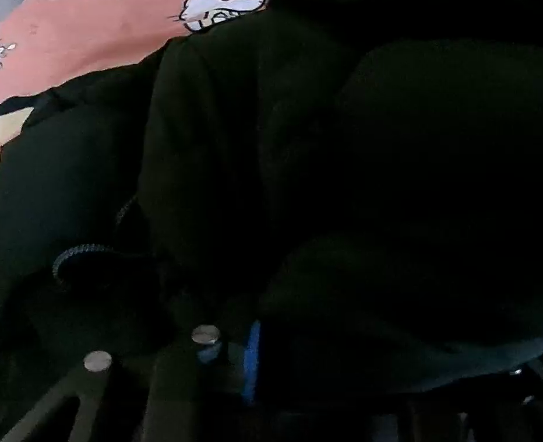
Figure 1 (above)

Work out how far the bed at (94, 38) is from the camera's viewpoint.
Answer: 418 mm
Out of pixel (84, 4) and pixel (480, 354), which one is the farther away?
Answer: Pixel (84, 4)
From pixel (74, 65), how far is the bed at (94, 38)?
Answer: 85 mm
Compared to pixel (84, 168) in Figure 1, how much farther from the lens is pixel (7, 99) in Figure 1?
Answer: 172 mm
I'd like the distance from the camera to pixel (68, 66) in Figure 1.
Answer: 367 mm
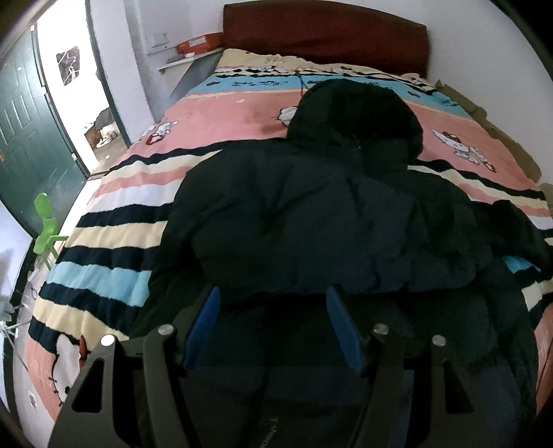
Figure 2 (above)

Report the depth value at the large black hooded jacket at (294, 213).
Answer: 189 mm
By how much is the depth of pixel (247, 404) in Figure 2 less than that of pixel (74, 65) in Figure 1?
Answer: 248 mm
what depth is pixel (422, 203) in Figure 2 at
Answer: 260 mm
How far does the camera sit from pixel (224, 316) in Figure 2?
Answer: 171 mm
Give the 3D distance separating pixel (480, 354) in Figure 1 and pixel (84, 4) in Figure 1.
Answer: 748 mm
